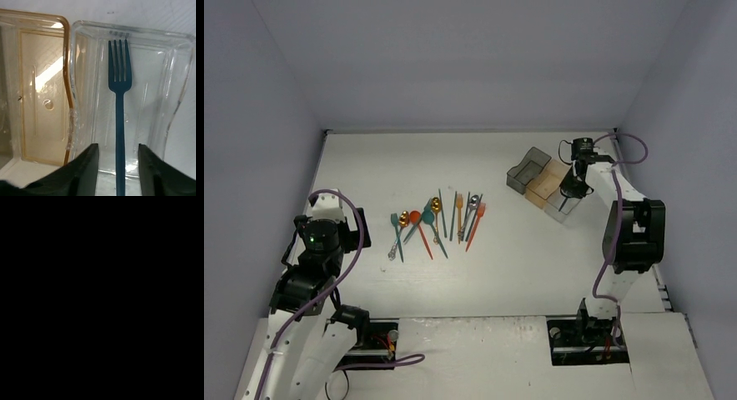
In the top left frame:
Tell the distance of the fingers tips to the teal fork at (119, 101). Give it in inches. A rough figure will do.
2 inches.

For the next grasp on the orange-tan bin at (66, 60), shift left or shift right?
Left.

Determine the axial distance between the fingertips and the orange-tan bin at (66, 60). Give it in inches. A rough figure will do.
3 inches.

